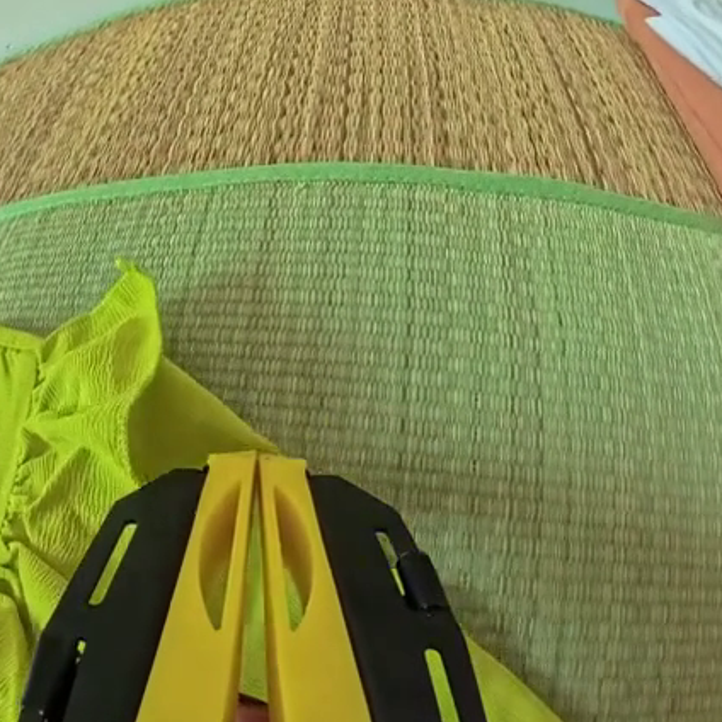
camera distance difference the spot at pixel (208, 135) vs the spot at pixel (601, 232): 3.7 cm
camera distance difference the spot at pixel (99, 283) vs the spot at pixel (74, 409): 6.1 cm
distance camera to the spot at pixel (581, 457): 18.2 cm
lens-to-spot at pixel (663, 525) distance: 16.8 cm
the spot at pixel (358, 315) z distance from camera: 20.9 cm
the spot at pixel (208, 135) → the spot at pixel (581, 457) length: 26.4 cm
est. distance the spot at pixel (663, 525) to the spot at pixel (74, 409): 23.9 cm
